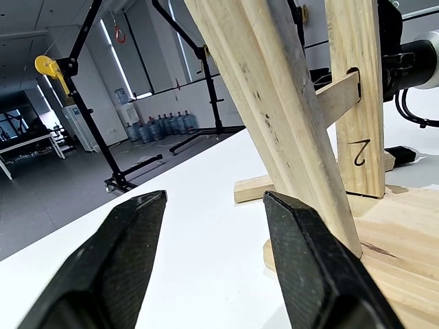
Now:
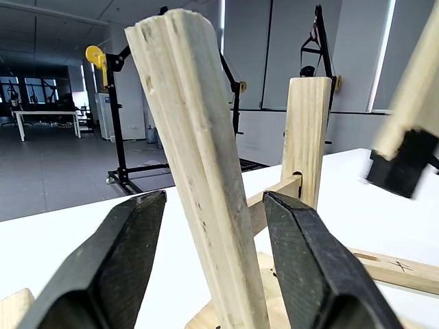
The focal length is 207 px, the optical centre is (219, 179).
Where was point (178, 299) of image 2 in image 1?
[228, 265]
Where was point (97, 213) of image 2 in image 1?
hidden
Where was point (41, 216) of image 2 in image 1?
[54, 236]
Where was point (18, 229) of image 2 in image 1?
[35, 255]
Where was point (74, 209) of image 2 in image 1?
[85, 218]
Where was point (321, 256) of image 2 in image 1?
on the gripper
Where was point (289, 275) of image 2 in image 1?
on the gripper
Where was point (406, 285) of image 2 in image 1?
out of view
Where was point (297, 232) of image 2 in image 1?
on the gripper
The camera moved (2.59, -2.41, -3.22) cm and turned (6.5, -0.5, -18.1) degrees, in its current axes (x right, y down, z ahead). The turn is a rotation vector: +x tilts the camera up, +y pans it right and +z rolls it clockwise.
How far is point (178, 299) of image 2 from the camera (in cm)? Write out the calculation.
In image 1: (228, 265)
Lens distortion: small
Corrected for the turn = (228, 265) rotated by (-6.5, 0.5, 18.1) degrees = (198, 292)
Disparity in x = 198 - 178 = 20 px
Pixels from centre = 198 - 219 = -21 px
Depth = (focal length * move right - pixels from centre * move ahead) / disparity = (207 * 2.59 - (-21) * (-3.22)) / 20 = (536.13 - 67.62) / 20 = 468.51 / 20 = 23.4 cm
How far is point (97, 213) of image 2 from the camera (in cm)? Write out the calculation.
In image 1: hidden, so can't triangulate
Depth: about 40.5 cm
